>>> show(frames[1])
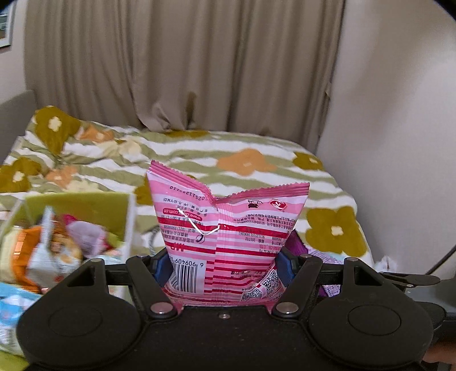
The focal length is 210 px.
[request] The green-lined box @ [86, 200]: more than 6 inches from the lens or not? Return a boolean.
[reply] True
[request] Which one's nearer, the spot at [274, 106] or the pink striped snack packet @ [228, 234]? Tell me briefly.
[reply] That's the pink striped snack packet @ [228, 234].
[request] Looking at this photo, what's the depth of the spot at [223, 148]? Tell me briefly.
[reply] Somewhere near 41.7 inches.
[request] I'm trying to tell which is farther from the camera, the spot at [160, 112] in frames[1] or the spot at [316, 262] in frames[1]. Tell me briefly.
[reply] Looks like the spot at [160, 112] in frames[1].
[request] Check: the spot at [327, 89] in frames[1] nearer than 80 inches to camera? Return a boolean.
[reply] True
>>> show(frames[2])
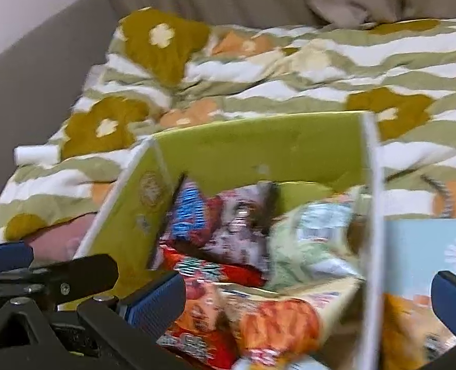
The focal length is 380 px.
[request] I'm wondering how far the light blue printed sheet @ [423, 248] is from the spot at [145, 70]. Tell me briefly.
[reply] About 42.1 inches, straight-line.
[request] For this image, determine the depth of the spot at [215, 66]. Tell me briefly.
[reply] 44.2 inches.
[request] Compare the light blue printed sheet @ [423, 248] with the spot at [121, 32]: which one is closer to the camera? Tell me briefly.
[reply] The light blue printed sheet @ [423, 248] sits closer.
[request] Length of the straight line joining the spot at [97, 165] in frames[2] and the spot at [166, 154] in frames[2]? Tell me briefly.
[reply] About 20.2 inches.
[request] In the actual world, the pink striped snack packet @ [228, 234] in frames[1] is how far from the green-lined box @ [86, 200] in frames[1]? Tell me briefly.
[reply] Close to 11.8 inches.
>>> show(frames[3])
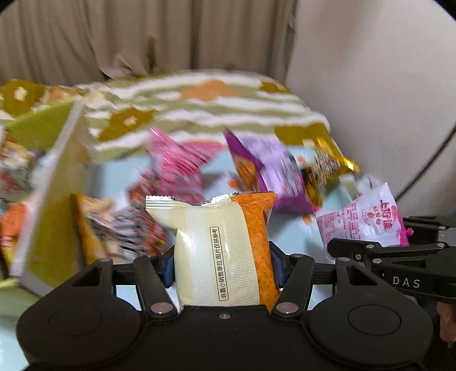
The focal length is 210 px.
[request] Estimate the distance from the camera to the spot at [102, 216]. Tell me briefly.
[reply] I'd say 7.4 inches.
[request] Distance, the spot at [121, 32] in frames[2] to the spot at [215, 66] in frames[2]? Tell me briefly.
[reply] Around 14.1 inches.
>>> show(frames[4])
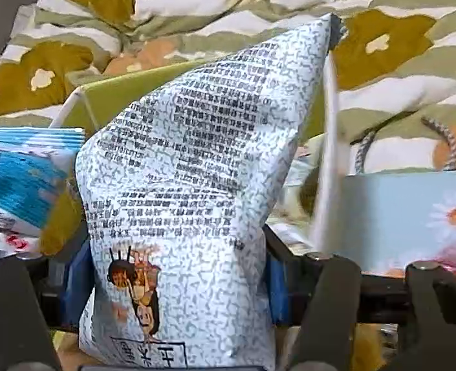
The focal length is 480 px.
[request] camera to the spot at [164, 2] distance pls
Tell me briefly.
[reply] Estimated at 43.8 inches.
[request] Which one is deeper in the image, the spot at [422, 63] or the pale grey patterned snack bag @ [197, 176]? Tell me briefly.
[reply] The spot at [422, 63] is deeper.
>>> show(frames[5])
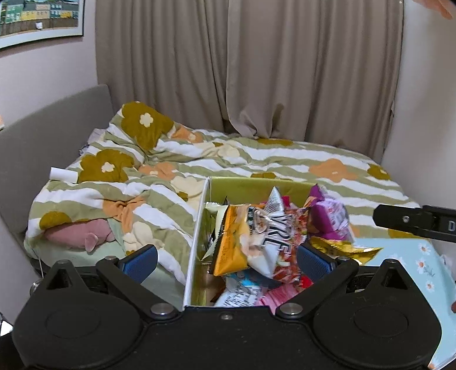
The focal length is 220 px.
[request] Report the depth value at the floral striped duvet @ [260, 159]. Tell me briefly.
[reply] It's 45.5 inches away.
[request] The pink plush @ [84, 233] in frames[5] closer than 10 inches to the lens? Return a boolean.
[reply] False
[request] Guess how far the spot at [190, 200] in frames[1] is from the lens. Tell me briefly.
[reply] 4.5 inches from the camera.
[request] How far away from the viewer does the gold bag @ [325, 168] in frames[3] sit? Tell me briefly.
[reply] 11.3 inches.
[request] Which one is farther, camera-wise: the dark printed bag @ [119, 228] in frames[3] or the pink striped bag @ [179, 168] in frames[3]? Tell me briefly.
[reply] The pink striped bag, it's more distant.
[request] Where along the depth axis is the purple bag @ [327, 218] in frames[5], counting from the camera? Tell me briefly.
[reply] 10.6 inches.
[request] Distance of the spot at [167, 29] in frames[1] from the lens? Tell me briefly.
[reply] Somewhere near 34.3 inches.
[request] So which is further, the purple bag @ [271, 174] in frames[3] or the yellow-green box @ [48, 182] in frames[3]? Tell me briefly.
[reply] the purple bag
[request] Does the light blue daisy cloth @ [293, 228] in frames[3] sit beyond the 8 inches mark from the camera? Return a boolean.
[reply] True
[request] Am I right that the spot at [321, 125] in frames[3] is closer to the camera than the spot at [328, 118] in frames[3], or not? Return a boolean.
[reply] True
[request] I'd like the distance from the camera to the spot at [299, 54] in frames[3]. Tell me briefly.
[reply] Roughly 40.9 inches from the viewpoint.
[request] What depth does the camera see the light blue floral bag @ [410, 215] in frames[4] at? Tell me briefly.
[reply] The depth is 14.9 inches.
